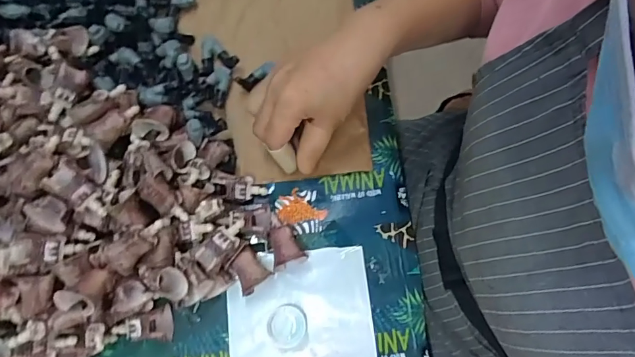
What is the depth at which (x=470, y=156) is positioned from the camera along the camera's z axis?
1.016 feet

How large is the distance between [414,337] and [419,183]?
0.163 m

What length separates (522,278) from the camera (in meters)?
0.270

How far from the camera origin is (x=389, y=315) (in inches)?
14.64

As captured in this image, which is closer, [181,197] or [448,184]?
[181,197]

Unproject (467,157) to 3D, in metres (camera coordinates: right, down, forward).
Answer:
(0.108, -0.015, 0.314)

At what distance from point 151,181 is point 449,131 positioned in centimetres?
33.7

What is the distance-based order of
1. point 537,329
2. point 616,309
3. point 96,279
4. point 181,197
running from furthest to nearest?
point 181,197 > point 96,279 > point 537,329 > point 616,309

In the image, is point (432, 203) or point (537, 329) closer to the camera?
point (537, 329)

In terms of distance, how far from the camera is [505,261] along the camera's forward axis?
0.282 m

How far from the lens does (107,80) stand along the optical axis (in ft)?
1.292

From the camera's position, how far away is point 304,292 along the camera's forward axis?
0.379m

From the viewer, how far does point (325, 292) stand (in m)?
0.379

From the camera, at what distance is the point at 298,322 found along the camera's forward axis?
36.8 cm

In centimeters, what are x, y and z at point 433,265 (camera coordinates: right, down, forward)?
(11.4, 8.6, 43.1)

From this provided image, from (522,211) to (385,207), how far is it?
0.135 m

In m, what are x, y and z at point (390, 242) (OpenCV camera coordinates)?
(0.065, 0.056, 0.388)

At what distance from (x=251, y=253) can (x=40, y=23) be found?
29.7cm

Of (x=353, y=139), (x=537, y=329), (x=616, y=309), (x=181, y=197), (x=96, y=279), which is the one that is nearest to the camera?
(x=616, y=309)

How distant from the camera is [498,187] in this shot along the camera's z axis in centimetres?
29.2

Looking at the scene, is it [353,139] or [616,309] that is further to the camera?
[353,139]

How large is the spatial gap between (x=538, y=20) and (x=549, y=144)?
3.19 inches

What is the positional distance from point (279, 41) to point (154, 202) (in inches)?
7.70
